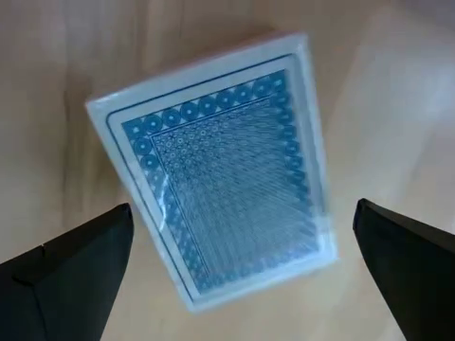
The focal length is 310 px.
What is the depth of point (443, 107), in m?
0.130
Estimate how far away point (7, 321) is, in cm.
5.3
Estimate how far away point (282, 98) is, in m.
0.094
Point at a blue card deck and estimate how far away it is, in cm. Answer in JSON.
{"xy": [224, 170], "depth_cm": 10.1}
